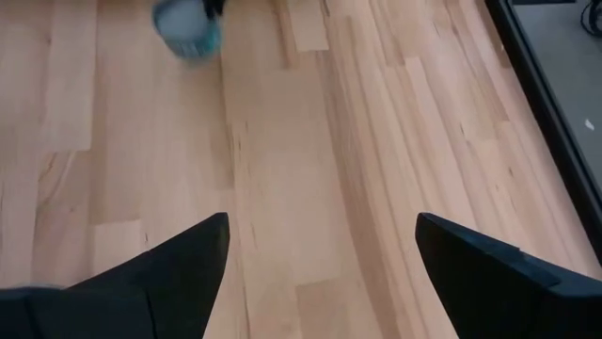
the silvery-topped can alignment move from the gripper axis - left by 12.0 centimeters; up by 8.0 centimeters
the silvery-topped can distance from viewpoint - 30.6 centimeters
